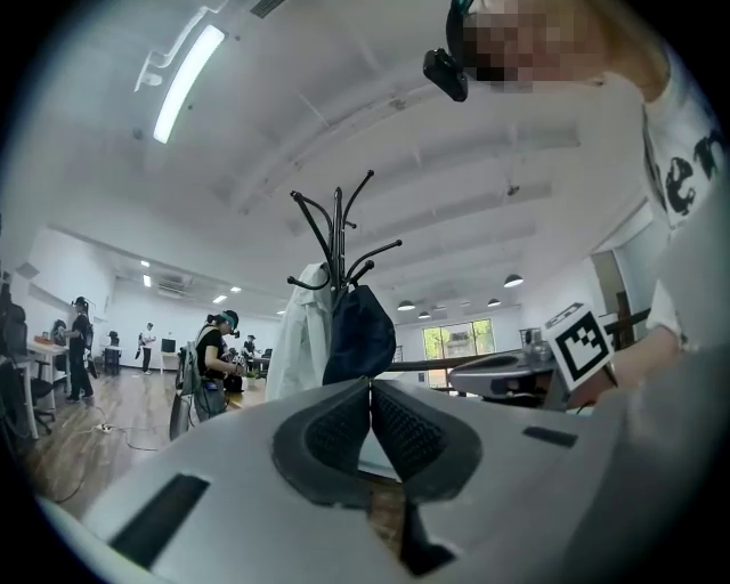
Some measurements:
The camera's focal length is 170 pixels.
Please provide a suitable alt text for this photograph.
A fisheye view past gray gripper jaws shows a coat rack in a bright, open room where several people are standing.
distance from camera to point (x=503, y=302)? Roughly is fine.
roughly 19 ft
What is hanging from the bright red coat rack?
The coat rack is black rather than red, and a white garment and a dark blue fabric item hang from it.
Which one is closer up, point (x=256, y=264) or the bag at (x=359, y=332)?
the bag at (x=359, y=332)
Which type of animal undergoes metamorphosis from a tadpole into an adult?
A frog or another amphibian
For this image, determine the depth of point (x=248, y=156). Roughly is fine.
roughly 5 ft
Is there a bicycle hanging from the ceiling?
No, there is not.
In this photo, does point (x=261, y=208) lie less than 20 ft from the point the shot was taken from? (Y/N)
Y
